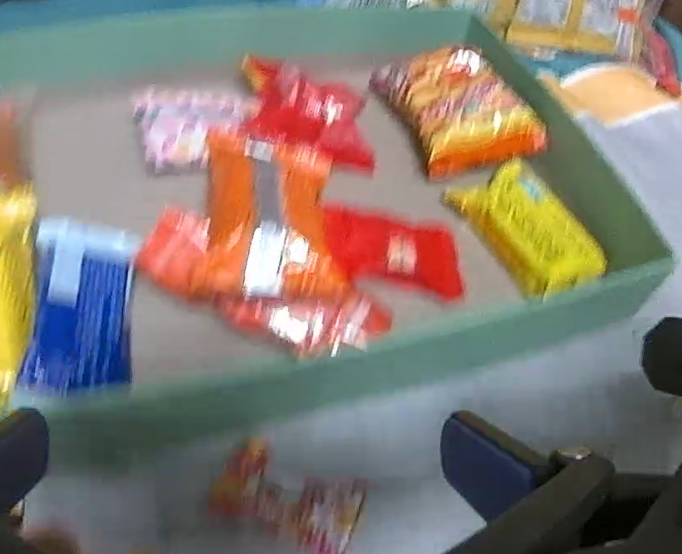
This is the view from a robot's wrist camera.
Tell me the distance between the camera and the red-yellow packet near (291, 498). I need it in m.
The red-yellow packet near (291, 498) has a depth from the camera of 0.238 m.
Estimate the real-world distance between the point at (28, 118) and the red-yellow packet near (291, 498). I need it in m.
The point at (28, 118) and the red-yellow packet near (291, 498) sit about 0.277 m from each other.
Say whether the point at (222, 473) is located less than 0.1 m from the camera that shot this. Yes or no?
no
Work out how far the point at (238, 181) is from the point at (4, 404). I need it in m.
The point at (4, 404) lies at a distance from the point at (238, 181) of about 0.150 m.
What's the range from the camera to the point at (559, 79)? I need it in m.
The camera is separated from the point at (559, 79) by 0.479 m.
